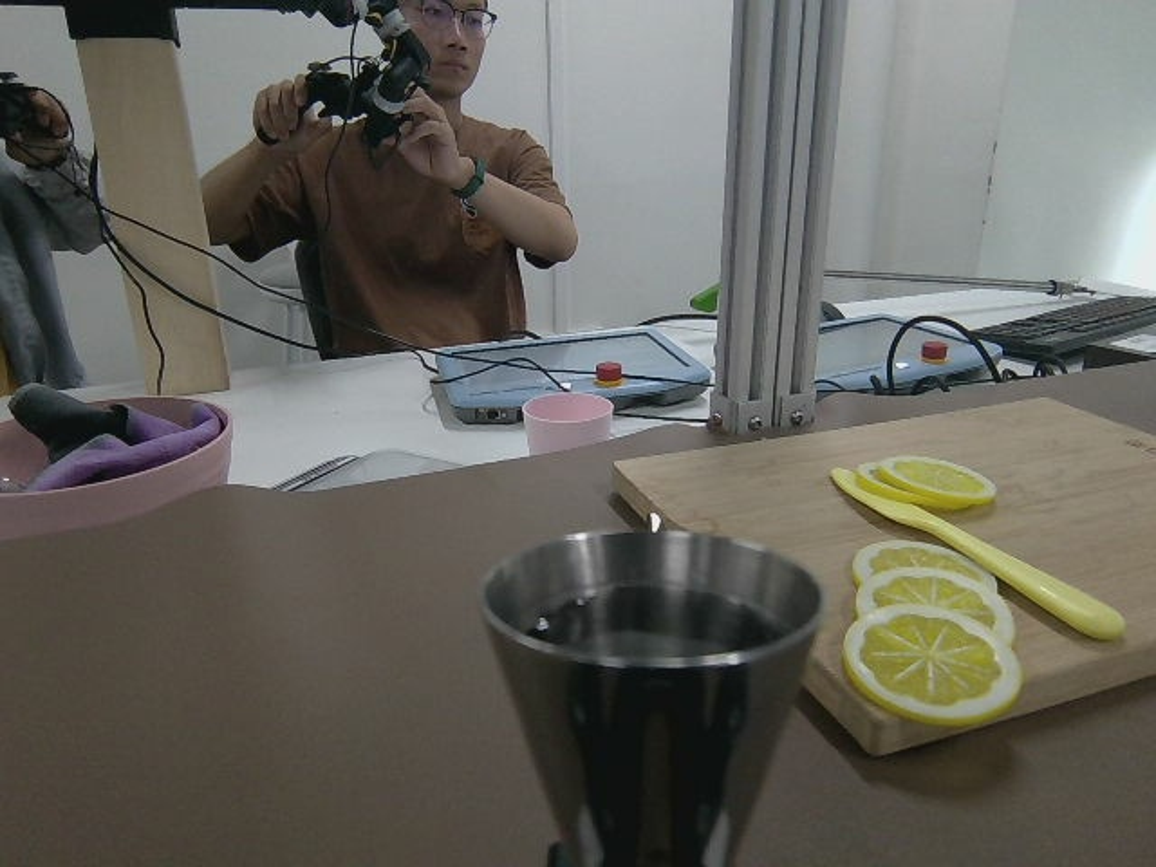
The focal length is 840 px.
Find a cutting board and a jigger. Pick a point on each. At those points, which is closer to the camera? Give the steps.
Cutting board: pixel (1073, 474), depth ≈ 46.2 cm
Jigger: pixel (643, 694), depth ≈ 9.7 cm
Depths: 9.7 < 46.2
Closer to the camera: jigger
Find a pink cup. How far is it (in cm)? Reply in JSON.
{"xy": [564, 419], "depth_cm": 72.9}
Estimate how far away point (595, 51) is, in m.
2.353
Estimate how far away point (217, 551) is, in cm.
42.8
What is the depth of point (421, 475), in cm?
51.3
